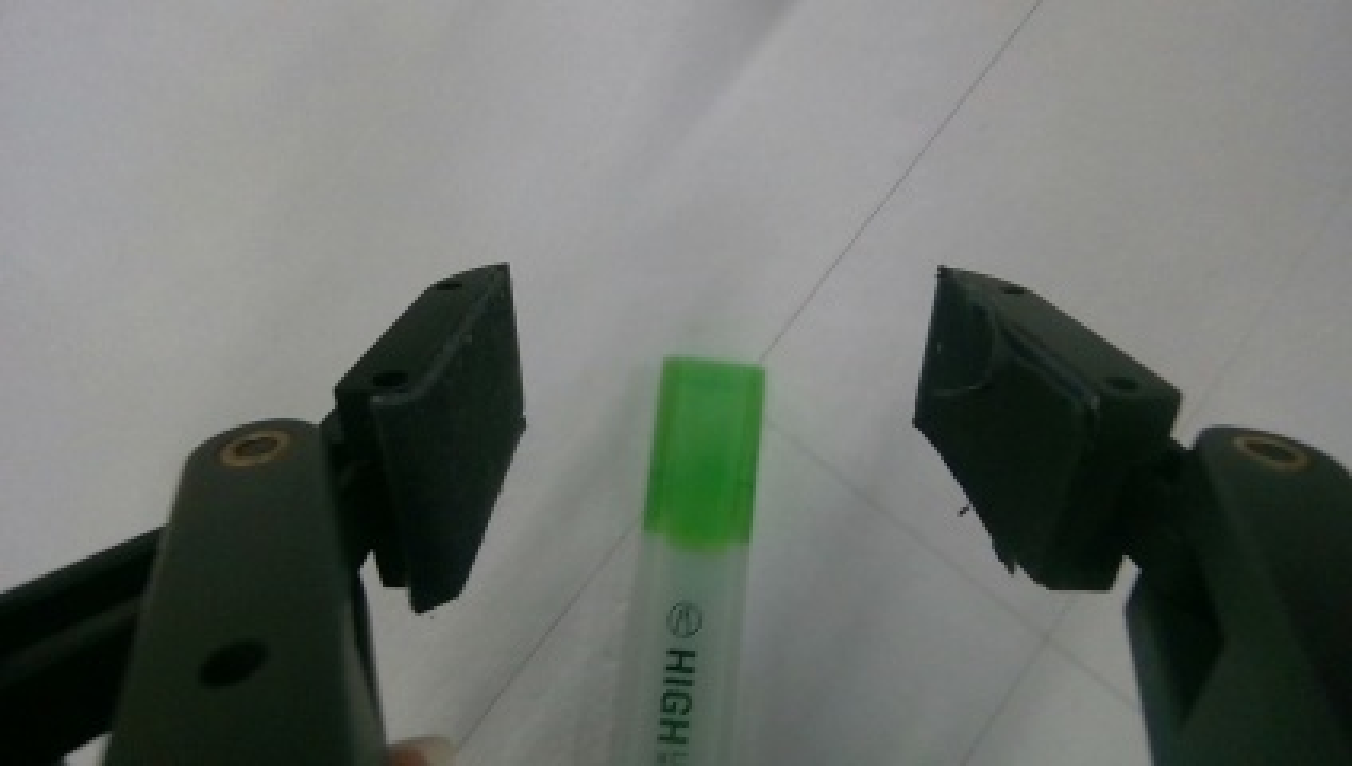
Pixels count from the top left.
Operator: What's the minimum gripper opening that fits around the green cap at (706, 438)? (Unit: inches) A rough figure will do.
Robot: About 1 in across.
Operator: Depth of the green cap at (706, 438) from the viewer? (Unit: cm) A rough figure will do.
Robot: Approximately 15 cm.
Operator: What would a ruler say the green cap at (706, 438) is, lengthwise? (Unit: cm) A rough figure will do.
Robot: I make the green cap at (706, 438) about 4 cm.
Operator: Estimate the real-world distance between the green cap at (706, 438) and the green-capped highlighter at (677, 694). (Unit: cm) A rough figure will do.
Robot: I'd say 5 cm.
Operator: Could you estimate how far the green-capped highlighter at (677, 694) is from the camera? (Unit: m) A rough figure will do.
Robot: About 0.15 m from the camera.
